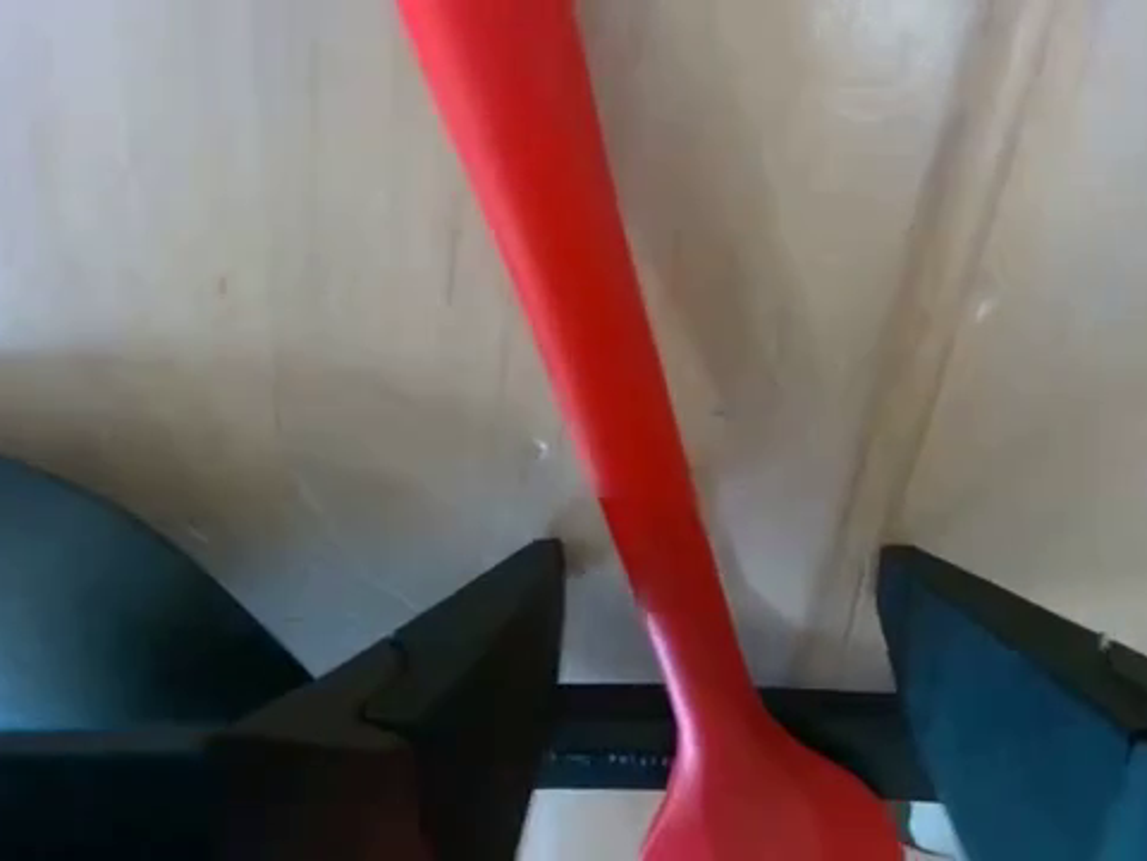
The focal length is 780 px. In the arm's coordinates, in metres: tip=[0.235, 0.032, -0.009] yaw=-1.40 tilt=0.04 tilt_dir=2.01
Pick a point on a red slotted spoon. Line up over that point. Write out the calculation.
Red slotted spoon: pixel (761, 802)
Where the gripper would land: (725, 572)
Error right in the picture ≈ 0.005 m
Error up in the picture ≈ -0.025 m
Picture right, in the arm's axes = (cos(yaw), sin(yaw)) = (cos(-1.40), sin(-1.40)) = (0.170, -0.985)
Picture up, in the arm's axes = (-sin(yaw), cos(yaw)) = (0.985, 0.170)
Move = error right · picture right + error up · picture up = 0.005 · (0.170, -0.985) + (-0.025) · (0.985, 0.170) = (-0.024, -0.009) m
New position = tip + move = (0.235, 0.032) + (-0.024, -0.009) = (0.211, 0.023) m
Length of the move = √((-0.024)² + (-0.009)²) = 0.026 m
Lined up to begin with (within 0.02 m)? 0.026 ≥ 0.02, so no
